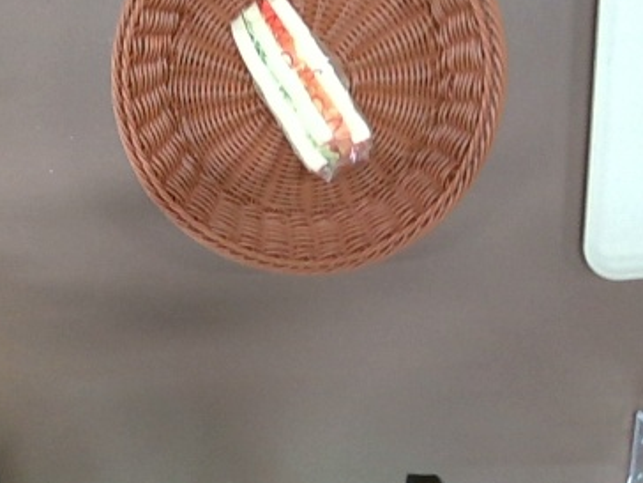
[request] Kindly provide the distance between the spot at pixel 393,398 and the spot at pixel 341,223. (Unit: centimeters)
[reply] approx. 19.5 cm
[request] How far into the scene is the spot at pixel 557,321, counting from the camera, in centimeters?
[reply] approx. 64.5 cm
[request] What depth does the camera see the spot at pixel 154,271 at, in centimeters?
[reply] approx. 61.9 cm
